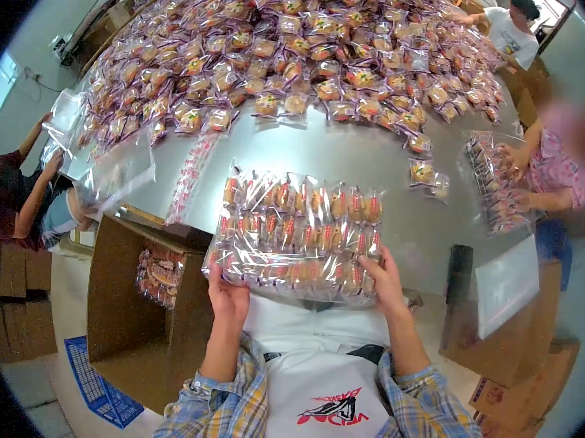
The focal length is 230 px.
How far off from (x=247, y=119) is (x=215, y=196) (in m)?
0.22

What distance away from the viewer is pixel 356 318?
49.4 centimetres

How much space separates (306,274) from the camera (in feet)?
1.34

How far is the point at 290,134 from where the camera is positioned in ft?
1.80

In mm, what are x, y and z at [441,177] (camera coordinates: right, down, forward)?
(388, -110, 489)

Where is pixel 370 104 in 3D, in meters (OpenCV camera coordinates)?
(0.203, -0.304, 0.514)

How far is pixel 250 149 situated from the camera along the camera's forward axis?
54.0 cm

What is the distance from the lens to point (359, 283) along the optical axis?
39.3cm

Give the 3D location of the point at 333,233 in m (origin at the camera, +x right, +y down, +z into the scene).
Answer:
(0.080, 0.029, 0.429)

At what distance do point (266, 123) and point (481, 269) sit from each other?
723 millimetres

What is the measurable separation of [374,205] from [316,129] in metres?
0.26

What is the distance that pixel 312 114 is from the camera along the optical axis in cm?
55.7

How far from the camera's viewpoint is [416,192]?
51.5 centimetres

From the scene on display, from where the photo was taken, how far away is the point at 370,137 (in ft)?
1.78

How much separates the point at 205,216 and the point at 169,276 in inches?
14.50

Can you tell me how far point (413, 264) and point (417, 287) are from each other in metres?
0.06

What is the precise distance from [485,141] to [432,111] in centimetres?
21.7

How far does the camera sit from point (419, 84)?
21.41 inches
